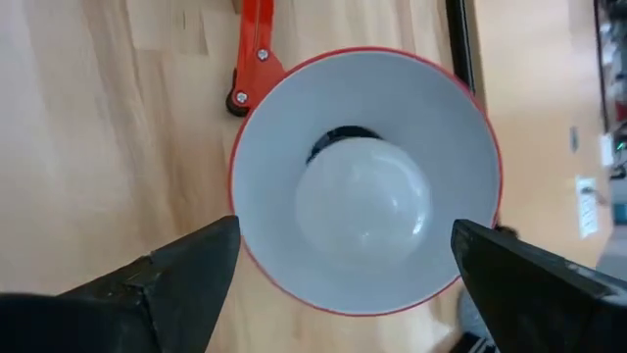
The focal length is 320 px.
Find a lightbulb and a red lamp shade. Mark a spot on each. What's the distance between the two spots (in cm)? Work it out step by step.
Lightbulb: at (364, 200), depth ≈ 14.9 cm
Red lamp shade: at (268, 156), depth ≈ 15.5 cm
Difference across the image ≈ 5.1 cm
Depth difference = 15.5 − 14.9 = 0.6 cm
Total distance = √(difference across the image² + depth difference²) = √(5.1² + 0.6²) = 5.1 cm
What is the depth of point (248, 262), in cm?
22.3
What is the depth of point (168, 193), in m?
0.188
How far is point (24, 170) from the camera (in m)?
0.145
